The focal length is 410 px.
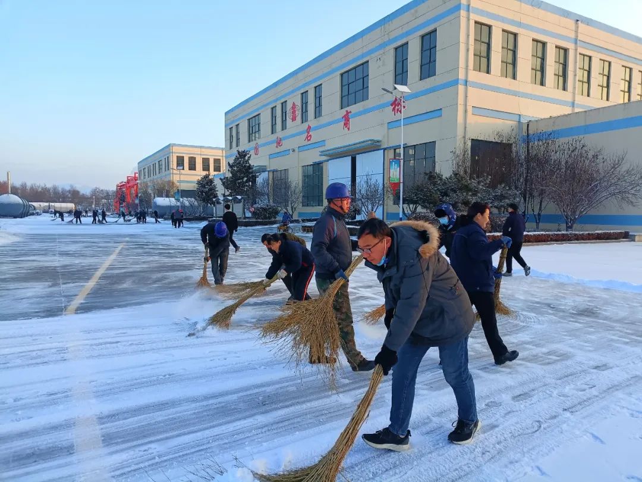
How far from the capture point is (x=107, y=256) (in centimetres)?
1466

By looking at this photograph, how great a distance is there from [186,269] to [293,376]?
8.18 meters

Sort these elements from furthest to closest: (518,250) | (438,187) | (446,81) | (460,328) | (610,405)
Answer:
1. (446,81)
2. (438,187)
3. (518,250)
4. (610,405)
5. (460,328)

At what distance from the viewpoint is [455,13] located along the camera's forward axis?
79.4 feet

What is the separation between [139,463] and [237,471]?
69 centimetres

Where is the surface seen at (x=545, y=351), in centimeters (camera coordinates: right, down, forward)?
(270, 133, 494)

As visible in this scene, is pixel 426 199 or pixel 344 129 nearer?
pixel 426 199

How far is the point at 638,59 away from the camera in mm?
31484

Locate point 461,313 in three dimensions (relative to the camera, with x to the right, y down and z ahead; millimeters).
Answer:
(923, 474, 2707)

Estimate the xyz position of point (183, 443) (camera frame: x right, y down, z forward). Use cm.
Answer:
(-100, 147, 300)

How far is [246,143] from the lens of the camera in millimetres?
53906

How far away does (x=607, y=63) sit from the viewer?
98.3ft

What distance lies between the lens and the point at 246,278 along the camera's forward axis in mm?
10148

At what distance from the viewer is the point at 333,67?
35.5 metres

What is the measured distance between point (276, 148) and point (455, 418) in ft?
148

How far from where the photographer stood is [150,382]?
158 inches

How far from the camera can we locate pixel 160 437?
3.08 metres

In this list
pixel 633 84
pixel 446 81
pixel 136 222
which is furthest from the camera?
pixel 136 222

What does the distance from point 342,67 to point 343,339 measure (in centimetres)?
3407

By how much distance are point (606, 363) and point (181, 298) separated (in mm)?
6629

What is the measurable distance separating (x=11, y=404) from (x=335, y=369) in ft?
9.48

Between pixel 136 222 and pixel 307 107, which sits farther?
pixel 136 222

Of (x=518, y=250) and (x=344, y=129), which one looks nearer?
(x=518, y=250)
